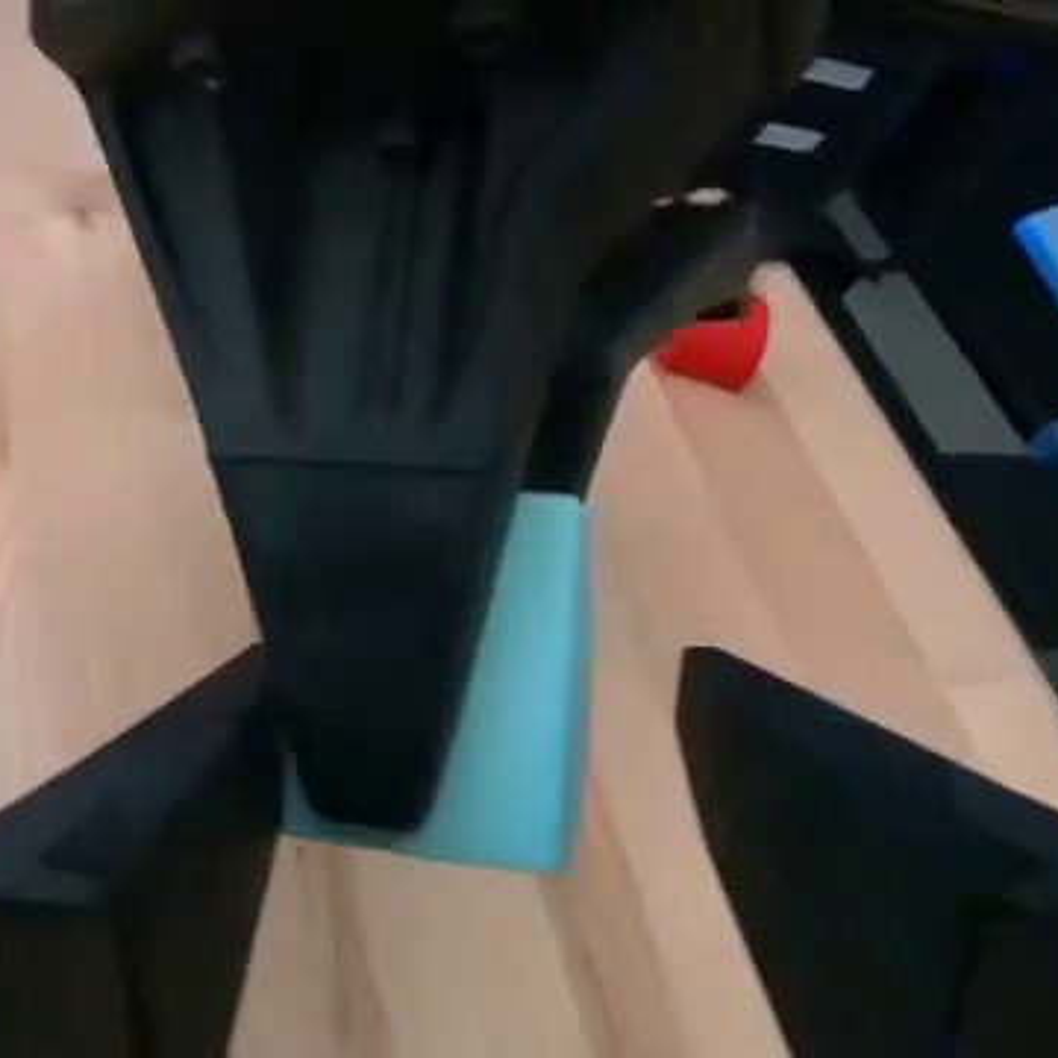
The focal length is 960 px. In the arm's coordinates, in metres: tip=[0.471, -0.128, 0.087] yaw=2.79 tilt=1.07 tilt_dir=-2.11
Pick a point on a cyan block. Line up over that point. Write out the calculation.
Cyan block: at (504, 818)
Spot straight below the gripper: (305, 929)
Error right in the picture ~ -0.001 m
Error up in the picture ~ -0.016 m (measured parallel to the ground, though from here the point appears above the landing spot)
Picture right, in the arm's axes = (cos(yaw), sin(yaw)) = (cos(2.79), sin(2.79)) = (-0.939, 0.344)
Picture up, in the arm's axes = (-sin(yaw), cos(yaw)) = (-0.344, -0.939)
Move = error right * picture right + error up * picture up = -0.001 * (-0.939, 0.344) + (-0.016) * (-0.344, -0.939) = (0.006, 0.015) m
Target = tip + move = (0.471, -0.128) + (0.006, 0.015) = (0.477, -0.113) m
Distance to move = sqrt(0.006**2 + 0.015**2) = 0.016 m
Lined up before moving (within 0.02 m)? 0.016 < 0.02, so yes
